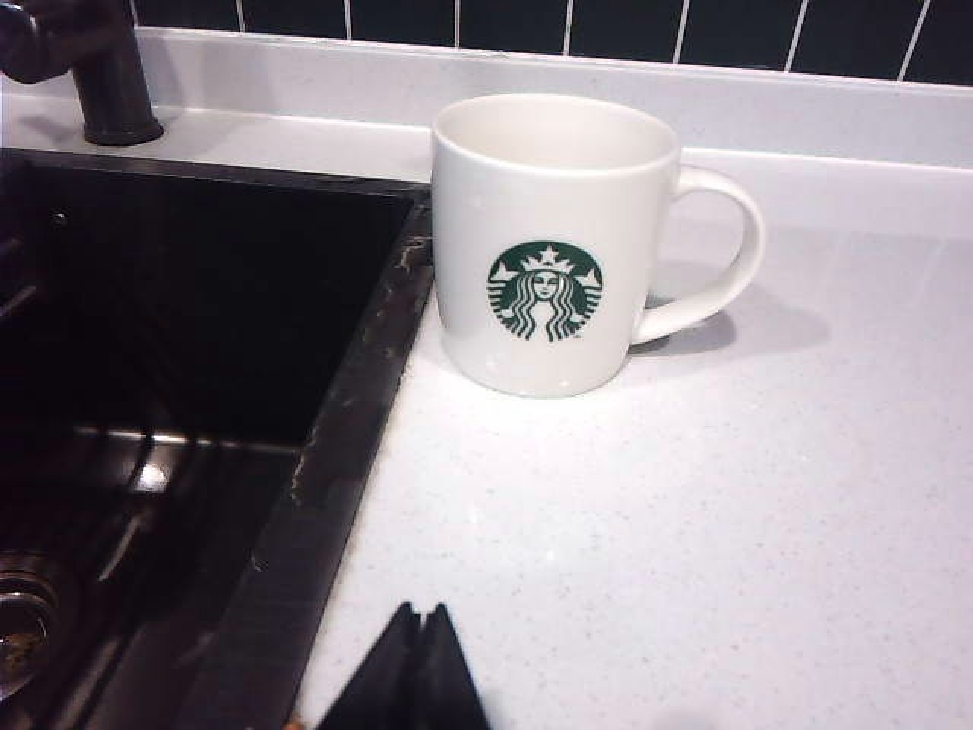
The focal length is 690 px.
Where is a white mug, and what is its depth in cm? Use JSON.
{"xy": [555, 189], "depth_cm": 21.1}
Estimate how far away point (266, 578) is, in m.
0.189
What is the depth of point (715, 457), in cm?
24.1
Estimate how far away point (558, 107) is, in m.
0.274
